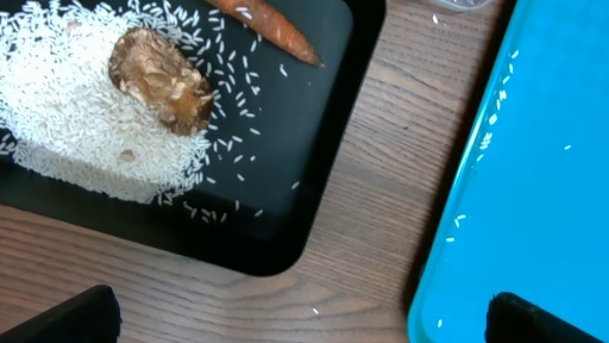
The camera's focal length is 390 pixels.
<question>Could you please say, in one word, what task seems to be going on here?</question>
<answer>Sorting</answer>
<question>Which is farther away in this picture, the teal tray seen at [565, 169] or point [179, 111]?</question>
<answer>the teal tray seen at [565, 169]</answer>
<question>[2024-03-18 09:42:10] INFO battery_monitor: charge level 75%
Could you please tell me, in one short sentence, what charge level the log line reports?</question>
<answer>The charge level is 75%.</answer>
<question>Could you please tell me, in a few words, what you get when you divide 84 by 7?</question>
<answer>It is twelve</answer>
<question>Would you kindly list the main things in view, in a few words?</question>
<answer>Black tray, blue tray, rice, carrot, brown lump</answer>
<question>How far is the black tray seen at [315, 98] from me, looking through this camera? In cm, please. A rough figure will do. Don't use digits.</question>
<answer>twenty-five centimetres</answer>
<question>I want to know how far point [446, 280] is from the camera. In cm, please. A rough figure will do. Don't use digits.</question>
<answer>twenty-eight centimetres</answer>
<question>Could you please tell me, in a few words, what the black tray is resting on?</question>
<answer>A wooden surface</answer>
